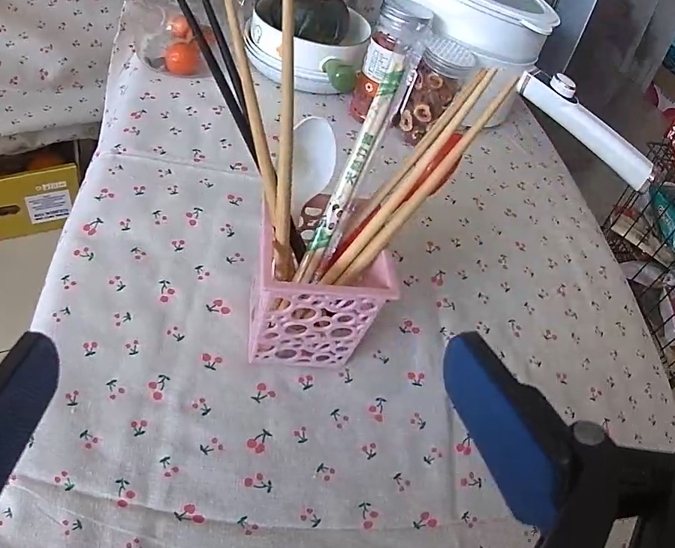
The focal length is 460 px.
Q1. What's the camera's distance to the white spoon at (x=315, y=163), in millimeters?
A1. The depth is 271 mm.

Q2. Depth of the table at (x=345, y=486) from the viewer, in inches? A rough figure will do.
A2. Somewhere near 11 in.

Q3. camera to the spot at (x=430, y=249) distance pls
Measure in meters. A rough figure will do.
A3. Estimated at 0.43 m.

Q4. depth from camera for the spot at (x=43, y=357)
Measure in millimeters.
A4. Its depth is about 91 mm.

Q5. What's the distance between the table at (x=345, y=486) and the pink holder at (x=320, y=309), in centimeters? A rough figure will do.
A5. My estimate is 12 cm.

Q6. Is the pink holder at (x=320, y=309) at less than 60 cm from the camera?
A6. Yep

